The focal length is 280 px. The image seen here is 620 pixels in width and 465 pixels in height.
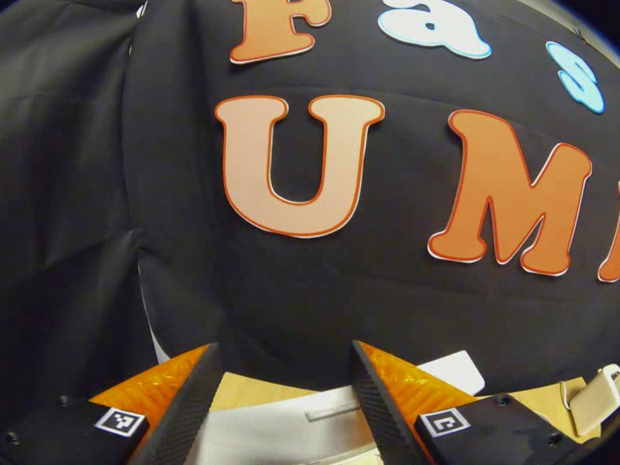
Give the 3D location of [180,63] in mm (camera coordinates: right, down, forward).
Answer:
(-268, -427, 439)

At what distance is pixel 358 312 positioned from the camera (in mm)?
469

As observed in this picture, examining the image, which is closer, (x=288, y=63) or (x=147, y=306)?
(x=288, y=63)

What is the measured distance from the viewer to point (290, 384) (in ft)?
1.905

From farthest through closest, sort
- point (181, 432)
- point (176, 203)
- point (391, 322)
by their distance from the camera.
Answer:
1. point (176, 203)
2. point (391, 322)
3. point (181, 432)

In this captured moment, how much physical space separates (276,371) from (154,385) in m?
0.585

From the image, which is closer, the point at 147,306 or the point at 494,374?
the point at 494,374

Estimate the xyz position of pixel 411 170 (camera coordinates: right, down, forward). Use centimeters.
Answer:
(15.8, -10.9, 39.2)

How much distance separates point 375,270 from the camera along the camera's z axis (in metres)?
0.444

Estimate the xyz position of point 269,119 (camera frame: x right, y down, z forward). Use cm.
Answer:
(-6.4, -22.0, 42.6)

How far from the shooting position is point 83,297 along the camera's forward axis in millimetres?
443

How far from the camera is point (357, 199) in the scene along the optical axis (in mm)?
426

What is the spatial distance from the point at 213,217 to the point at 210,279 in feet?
0.571

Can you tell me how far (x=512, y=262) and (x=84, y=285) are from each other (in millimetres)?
876

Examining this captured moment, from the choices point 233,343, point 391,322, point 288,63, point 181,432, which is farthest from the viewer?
point 233,343

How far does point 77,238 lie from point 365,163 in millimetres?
594

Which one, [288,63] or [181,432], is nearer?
[181,432]

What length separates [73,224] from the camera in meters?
0.413

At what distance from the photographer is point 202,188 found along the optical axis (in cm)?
52.6

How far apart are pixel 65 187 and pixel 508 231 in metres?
0.833

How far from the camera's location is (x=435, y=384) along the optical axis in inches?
3.74

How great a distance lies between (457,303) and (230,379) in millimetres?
534

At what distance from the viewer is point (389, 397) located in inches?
3.54
